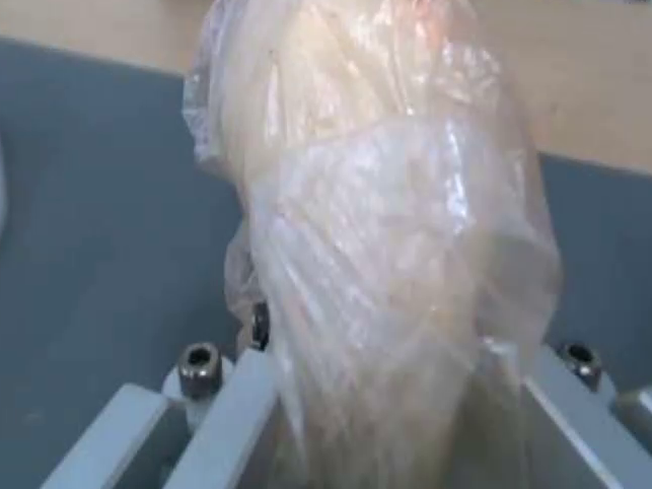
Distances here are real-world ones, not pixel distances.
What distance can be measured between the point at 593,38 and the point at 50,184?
17.93 inches

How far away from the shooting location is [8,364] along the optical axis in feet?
0.725

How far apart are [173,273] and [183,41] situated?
0.816ft

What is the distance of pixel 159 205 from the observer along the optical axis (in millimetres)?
293

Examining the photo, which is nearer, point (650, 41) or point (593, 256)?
point (593, 256)

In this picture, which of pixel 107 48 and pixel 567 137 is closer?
pixel 567 137

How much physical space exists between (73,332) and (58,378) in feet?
0.069

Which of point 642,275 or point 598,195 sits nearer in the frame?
point 642,275

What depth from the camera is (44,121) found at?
1.165 feet

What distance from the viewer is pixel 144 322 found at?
0.237 metres

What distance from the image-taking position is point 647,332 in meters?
0.235

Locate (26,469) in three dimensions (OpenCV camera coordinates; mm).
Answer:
(-118, 66, 191)

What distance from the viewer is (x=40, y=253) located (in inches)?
10.51

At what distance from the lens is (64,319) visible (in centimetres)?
23.8

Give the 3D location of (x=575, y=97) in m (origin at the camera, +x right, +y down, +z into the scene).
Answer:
(0.188, -0.083, 0.377)

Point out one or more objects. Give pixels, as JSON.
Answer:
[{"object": "beige ball", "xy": [373, 192]}]

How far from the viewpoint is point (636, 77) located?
15.72 inches

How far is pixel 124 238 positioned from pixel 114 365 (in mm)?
71
